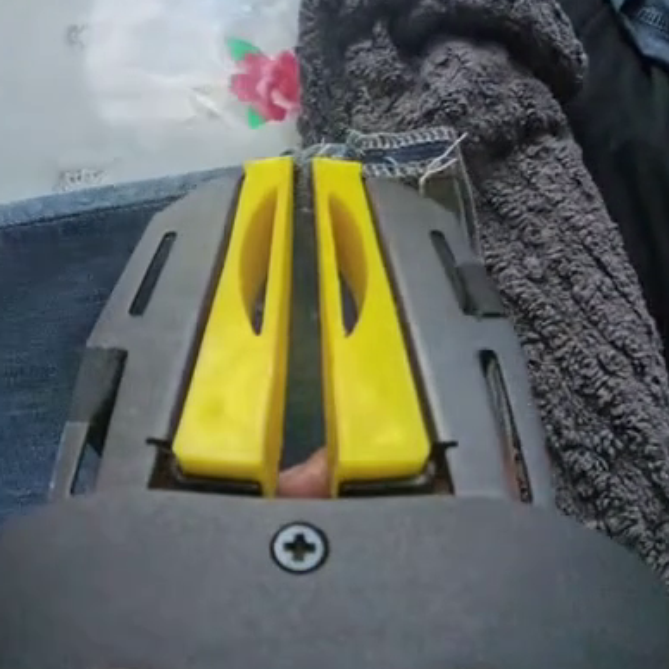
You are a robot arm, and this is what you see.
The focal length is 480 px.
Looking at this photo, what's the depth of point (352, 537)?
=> Roughly 0.06 m from the viewpoint.
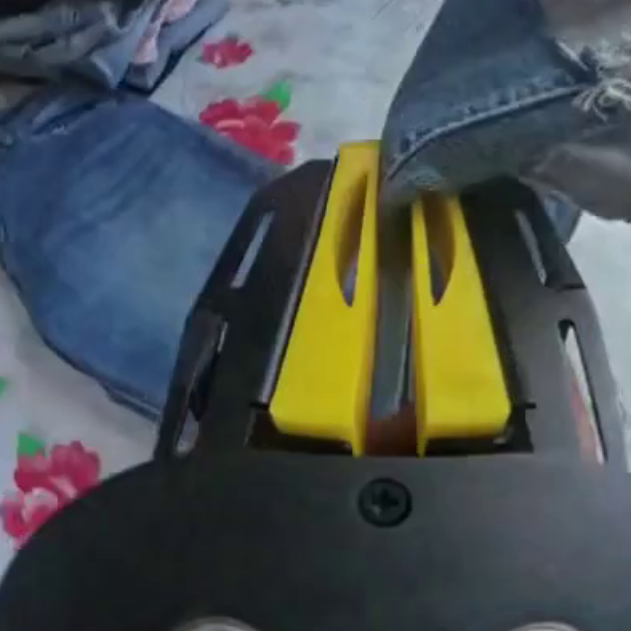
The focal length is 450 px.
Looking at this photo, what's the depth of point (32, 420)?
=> Roughly 0.43 m from the viewpoint.
